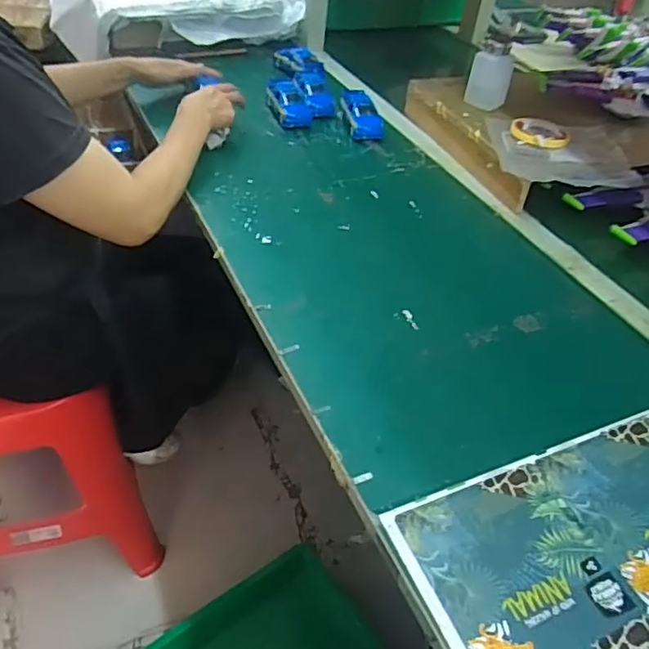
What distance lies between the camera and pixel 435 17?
1526 mm

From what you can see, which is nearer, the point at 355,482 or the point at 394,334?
the point at 355,482

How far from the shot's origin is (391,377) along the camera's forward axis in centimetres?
61.7

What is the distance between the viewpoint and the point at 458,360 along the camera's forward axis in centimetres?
63.3

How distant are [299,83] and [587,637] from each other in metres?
0.955

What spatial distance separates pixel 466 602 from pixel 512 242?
512mm

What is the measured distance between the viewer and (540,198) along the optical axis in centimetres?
90.2

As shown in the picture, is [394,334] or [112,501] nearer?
[394,334]

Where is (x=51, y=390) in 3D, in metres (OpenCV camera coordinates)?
(-0.391, 0.094, 0.845)

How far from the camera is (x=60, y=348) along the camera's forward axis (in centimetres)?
78.2

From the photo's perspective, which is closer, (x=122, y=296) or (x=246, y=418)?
(x=122, y=296)

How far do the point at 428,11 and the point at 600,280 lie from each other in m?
1.066

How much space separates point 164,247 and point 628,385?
66.2cm

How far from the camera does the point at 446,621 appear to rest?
0.428m

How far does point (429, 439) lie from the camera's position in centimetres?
55.5

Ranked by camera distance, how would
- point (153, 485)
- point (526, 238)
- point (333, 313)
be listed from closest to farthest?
point (333, 313) → point (526, 238) → point (153, 485)

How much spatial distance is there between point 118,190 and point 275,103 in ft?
1.340

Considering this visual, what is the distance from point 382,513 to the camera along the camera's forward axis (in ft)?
1.603

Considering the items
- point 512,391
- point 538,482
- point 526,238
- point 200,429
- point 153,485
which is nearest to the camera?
point 538,482

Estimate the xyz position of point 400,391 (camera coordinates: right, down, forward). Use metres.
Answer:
(0.077, 0.069, 0.602)

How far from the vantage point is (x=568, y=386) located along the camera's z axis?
0.615 metres

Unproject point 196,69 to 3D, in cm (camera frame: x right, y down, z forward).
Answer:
(-22.1, -44.1, 102.0)

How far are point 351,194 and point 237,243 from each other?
0.206m
